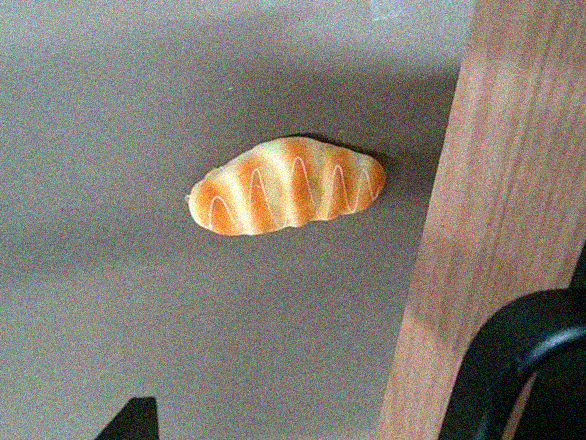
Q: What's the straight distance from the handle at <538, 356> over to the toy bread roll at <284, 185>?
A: 231 millimetres
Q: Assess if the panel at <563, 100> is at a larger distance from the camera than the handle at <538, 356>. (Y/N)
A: Y
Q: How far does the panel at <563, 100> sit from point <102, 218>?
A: 302 millimetres
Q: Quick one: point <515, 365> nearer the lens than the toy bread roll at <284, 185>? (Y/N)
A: Y
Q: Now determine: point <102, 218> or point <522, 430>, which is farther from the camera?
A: point <102, 218>
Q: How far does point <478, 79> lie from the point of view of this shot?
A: 156 millimetres
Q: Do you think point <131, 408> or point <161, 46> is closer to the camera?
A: point <131, 408>
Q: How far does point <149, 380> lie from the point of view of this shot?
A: 406 millimetres
